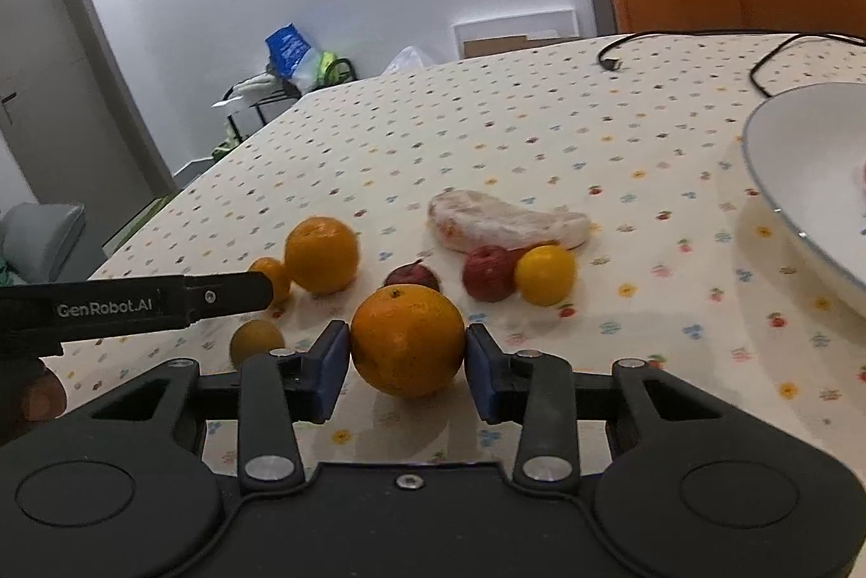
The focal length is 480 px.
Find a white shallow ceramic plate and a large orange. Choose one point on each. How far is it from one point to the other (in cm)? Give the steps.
White shallow ceramic plate: pixel (809, 141), depth: about 18.7 cm
Large orange: pixel (408, 336), depth: about 12.8 cm
Offset in the image plane: about 23.0 cm
Depth offset = 18.7 - 12.8 = 5.9 cm
Straight-line distance = sqrt(offset in the image plane^2 + depth offset^2) = sqrt(23.0^2 + 5.9^2) = 23.7 cm
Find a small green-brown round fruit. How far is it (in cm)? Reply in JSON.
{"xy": [257, 336], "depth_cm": 19.5}
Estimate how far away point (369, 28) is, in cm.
180.7
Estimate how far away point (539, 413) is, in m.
0.073
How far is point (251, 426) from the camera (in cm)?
6.7
